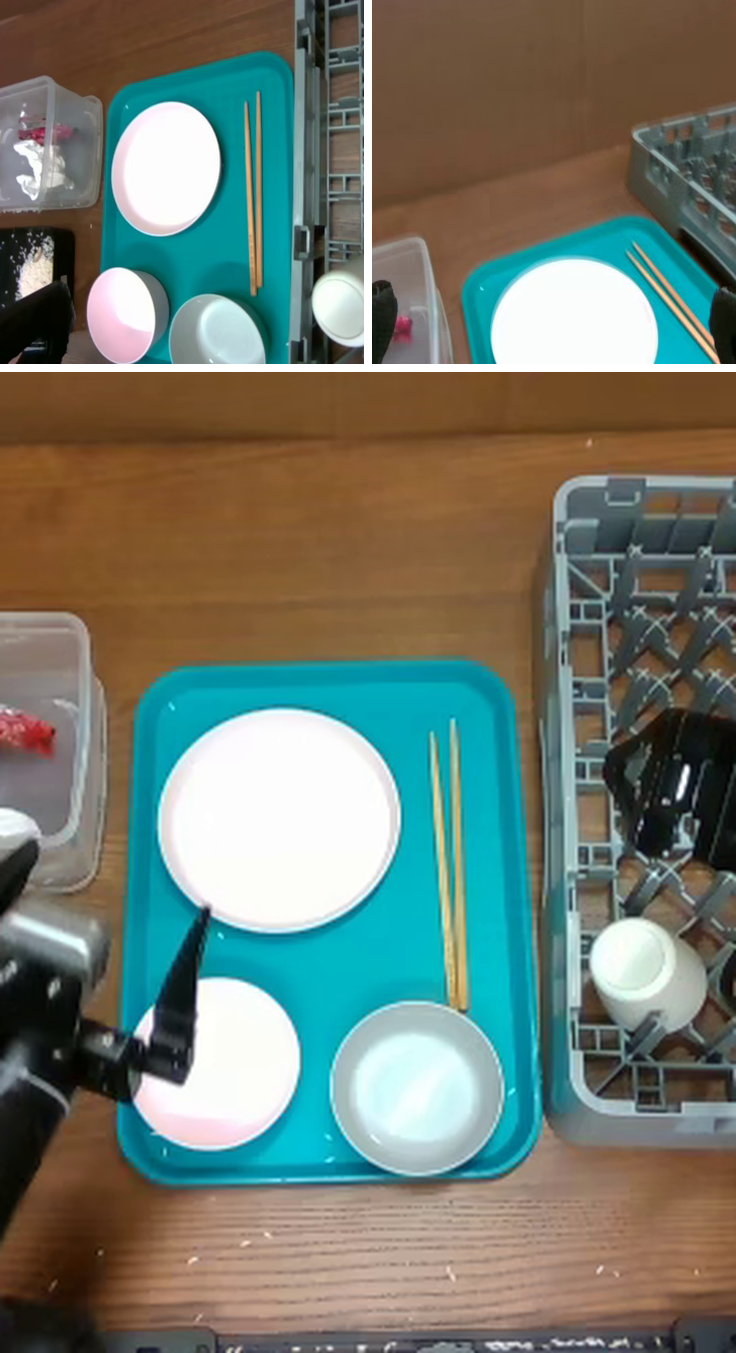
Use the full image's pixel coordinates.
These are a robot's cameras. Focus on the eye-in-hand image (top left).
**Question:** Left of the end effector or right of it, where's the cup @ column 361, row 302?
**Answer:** Right.

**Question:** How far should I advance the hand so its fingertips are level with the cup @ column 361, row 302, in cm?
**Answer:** 10.8 cm.

